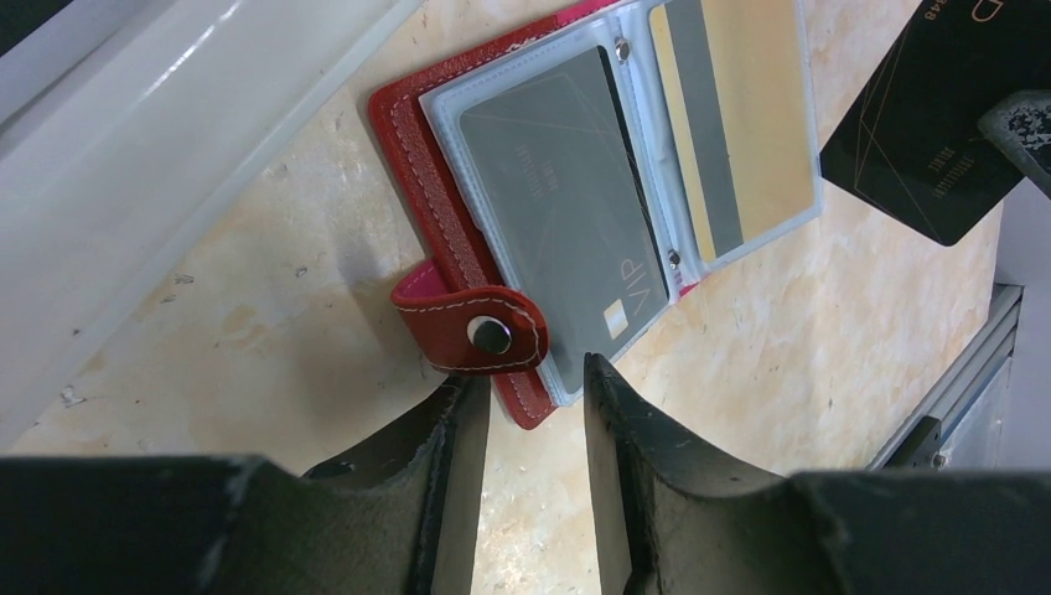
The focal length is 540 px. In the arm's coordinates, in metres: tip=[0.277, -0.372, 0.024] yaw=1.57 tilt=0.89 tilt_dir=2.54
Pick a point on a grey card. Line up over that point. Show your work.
Grey card: at (564, 211)
Spot straight below the gripper: (529, 364)
Offset right in the image ≈ 0.009 m
Offset up in the image ≈ 0.043 m
Image right, in the arm's axes = (cos(yaw), sin(yaw)) = (cos(1.57), sin(1.57)) = (0.001, 1.000)
Image up, in the arm's axes = (-sin(yaw), cos(yaw)) = (-1.000, 0.001)
Move = offset right × image right + offset up × image up = 0.009 × (0.001, 1.000) + 0.043 × (-1.000, 0.001) = (-0.043, 0.009) m
New position = tip + move = (0.277, -0.372) + (-0.043, 0.009) = (0.234, -0.363) m
Length of the move = √((-0.043)² + 0.009²) = 0.044 m
Lined up already (within 0.02 m)? 0.044 ≥ 0.02, so no
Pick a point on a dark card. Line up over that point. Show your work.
Dark card: at (923, 136)
Spot straight below the gripper: (529, 364)
Offset right in the image ≈ 0.122 m
Offset up in the image ≈ 0.067 m
Image right, in the arm's axes = (cos(yaw), sin(yaw)) = (cos(1.57), sin(1.57)) = (0.001, 1.000)
Image up, in the arm's axes = (-sin(yaw), cos(yaw)) = (-1.000, 0.001)
Move = offset right × image right + offset up × image up = 0.122 × (0.001, 1.000) + 0.067 × (-1.000, 0.001) = (-0.067, 0.122) m
New position = tip + move = (0.277, -0.372) + (-0.067, 0.122) = (0.210, -0.250) m
Length of the move = √((-0.067)² + 0.122²) = 0.139 m
Lined up already (within 0.02 m)? 0.139 ≥ 0.02, so no
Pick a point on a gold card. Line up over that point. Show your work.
Gold card: at (745, 112)
Spot straight below the gripper: (529, 364)
Offset right in the image ≈ 0.088 m
Offset up in the image ≈ 0.077 m
Image right, in the arm's axes = (cos(yaw), sin(yaw)) = (cos(1.57), sin(1.57)) = (0.001, 1.000)
Image up, in the arm's axes = (-sin(yaw), cos(yaw)) = (-1.000, 0.001)
Move = offset right × image right + offset up × image up = 0.088 × (0.001, 1.000) + 0.077 × (-1.000, 0.001) = (-0.077, 0.088) m
New position = tip + move = (0.277, -0.372) + (-0.077, 0.088) = (0.200, -0.284) m
Length of the move = √((-0.077)² + 0.088²) = 0.117 m
Lined up already (within 0.02 m)? 0.117 ≥ 0.02, so no
